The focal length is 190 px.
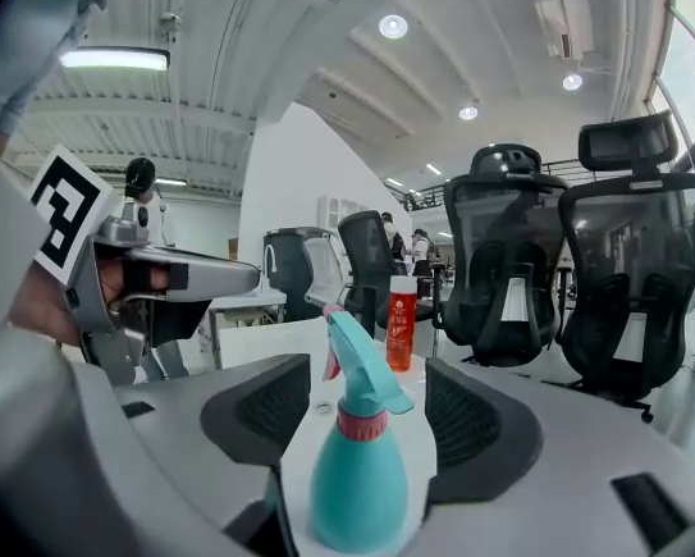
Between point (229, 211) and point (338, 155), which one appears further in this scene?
point (229, 211)

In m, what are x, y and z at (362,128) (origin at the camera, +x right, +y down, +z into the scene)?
(0.422, -4.864, 5.267)

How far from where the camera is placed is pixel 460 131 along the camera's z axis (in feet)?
13.28

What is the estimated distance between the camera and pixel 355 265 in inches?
49.12

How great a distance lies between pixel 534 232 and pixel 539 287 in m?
0.21

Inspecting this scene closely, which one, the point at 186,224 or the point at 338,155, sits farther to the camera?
the point at 186,224

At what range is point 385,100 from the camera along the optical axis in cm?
409.8

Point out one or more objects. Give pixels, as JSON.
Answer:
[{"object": "teal spray bottle", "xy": [357, 469]}]

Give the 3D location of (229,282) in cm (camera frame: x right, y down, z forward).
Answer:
(-9.9, 0.4, 15.1)

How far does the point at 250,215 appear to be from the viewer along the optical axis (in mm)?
1878

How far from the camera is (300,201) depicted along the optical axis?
278.0 centimetres

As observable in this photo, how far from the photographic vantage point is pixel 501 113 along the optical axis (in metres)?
3.04

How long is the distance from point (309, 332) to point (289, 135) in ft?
10.12

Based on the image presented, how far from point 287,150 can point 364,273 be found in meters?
2.47

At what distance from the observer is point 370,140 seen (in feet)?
18.75

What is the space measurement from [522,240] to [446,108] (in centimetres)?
617.6

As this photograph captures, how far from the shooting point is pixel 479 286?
2.150 ft

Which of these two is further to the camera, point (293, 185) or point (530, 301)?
point (293, 185)
